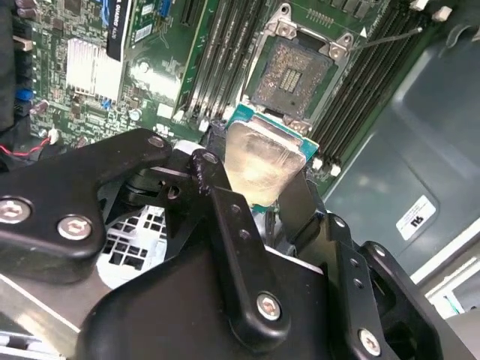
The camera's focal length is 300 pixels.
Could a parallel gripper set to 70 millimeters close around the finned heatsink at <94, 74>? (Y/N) Y.
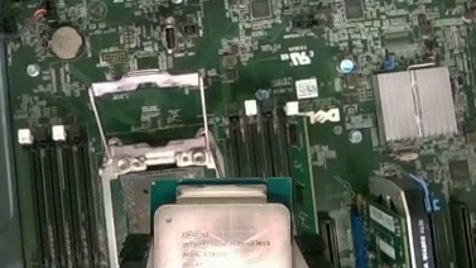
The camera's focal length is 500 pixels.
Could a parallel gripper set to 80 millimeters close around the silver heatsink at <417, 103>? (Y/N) Y.
